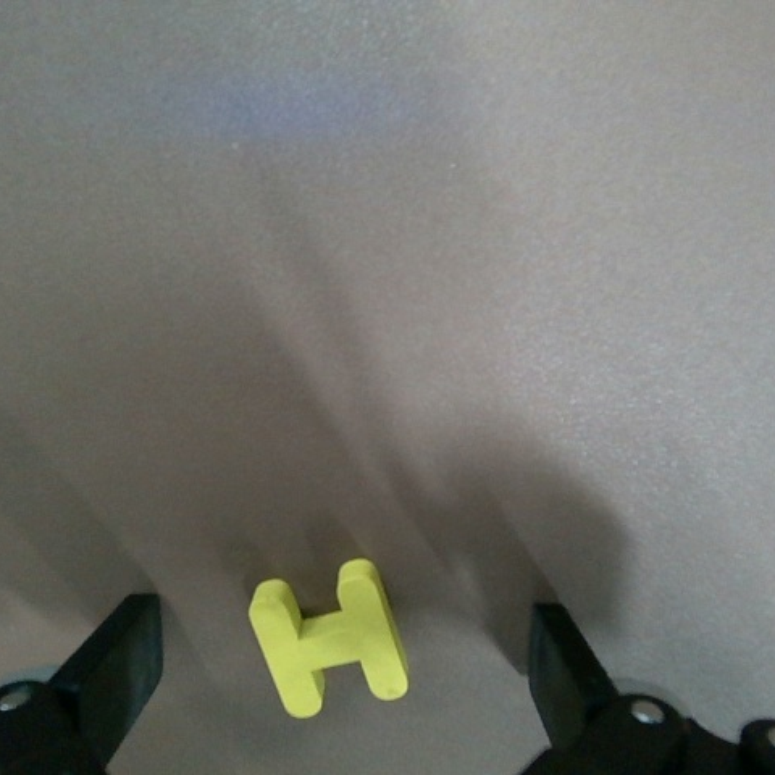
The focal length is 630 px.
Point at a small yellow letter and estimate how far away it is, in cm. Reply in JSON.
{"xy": [301, 646], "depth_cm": 13.7}
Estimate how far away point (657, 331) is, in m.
0.125
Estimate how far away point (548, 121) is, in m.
0.116
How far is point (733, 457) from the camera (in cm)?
13.1
